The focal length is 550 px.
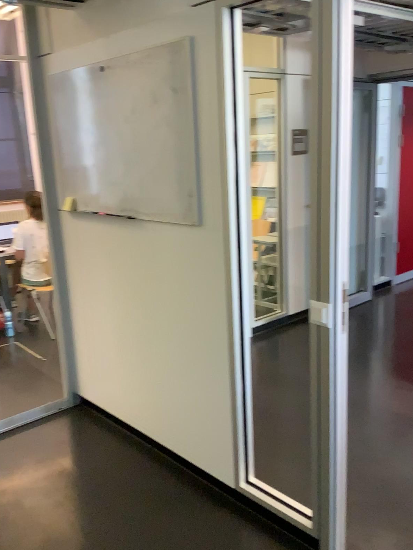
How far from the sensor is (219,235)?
2.29m

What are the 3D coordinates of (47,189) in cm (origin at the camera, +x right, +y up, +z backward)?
(-94, 51, -328)

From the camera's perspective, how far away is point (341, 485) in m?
2.19

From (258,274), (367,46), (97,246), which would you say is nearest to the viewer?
(97,246)

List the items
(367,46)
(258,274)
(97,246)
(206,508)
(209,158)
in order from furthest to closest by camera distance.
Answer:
(258,274)
(367,46)
(97,246)
(206,508)
(209,158)

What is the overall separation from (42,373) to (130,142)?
216 cm

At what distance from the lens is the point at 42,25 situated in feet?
9.95

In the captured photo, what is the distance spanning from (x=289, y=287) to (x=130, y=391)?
2.29 metres

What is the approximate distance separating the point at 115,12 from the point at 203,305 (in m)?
1.42

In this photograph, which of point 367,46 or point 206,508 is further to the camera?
point 367,46

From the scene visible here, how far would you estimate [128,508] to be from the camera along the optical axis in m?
2.54

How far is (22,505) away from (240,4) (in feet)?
7.80

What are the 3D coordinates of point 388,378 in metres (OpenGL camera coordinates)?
(1.23, -0.70, -3.74)

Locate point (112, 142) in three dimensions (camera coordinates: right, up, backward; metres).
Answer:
(-0.46, 0.65, -2.72)

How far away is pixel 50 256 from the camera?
3.40 m

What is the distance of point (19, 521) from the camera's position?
8.16 ft

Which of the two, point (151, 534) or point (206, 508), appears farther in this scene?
point (206, 508)

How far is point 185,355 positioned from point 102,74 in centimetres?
141

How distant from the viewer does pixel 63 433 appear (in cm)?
324

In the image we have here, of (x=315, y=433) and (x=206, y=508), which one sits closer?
(x=315, y=433)

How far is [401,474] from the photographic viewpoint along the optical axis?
2.69 meters

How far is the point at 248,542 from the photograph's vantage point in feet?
7.52

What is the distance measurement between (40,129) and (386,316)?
336 centimetres
